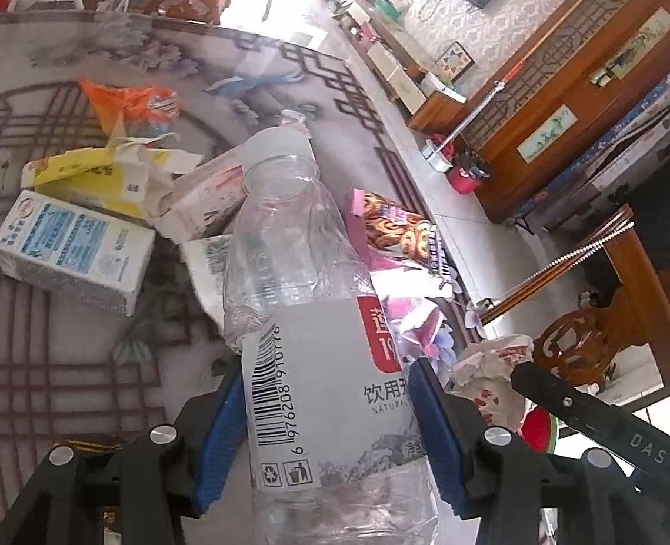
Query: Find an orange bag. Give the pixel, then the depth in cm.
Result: (132,100), 25.1 cm
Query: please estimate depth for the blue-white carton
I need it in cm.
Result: Around 18.2 cm.
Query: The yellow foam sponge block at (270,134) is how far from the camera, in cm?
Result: I can't see the yellow foam sponge block here.
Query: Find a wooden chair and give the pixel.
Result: (608,315)
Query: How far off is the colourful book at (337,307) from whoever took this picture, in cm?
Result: No colourful book in view, so I can't say.
